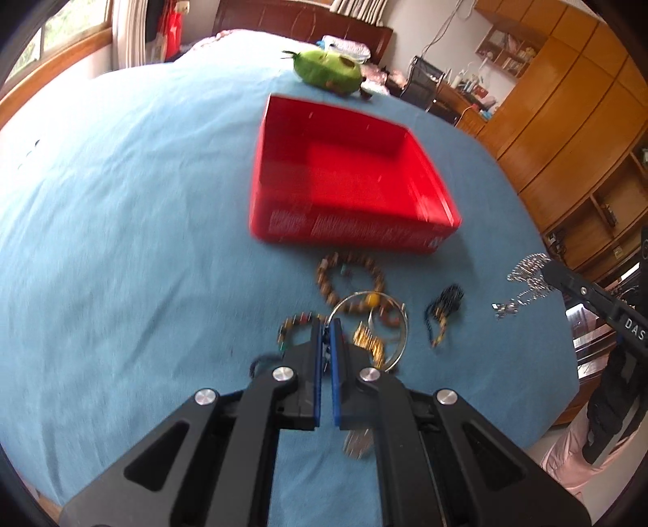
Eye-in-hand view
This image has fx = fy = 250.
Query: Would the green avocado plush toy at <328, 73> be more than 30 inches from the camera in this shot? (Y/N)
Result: N
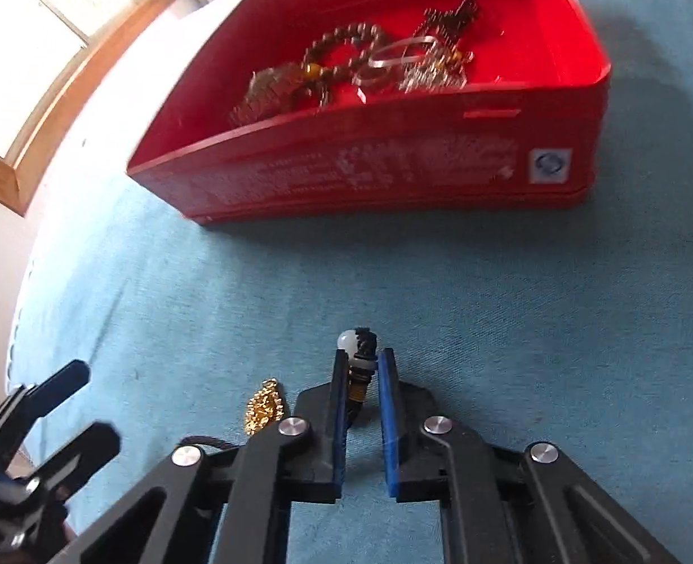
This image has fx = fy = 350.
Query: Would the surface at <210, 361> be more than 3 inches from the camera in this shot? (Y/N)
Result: Y
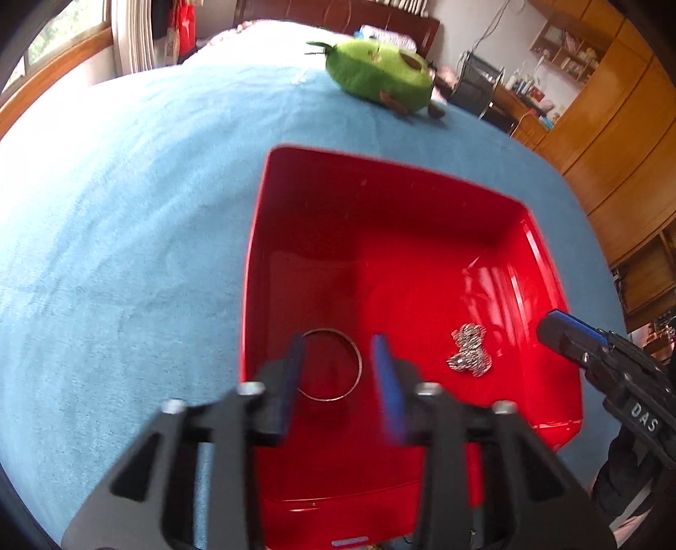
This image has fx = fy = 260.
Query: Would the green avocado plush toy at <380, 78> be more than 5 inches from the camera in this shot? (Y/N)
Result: Y
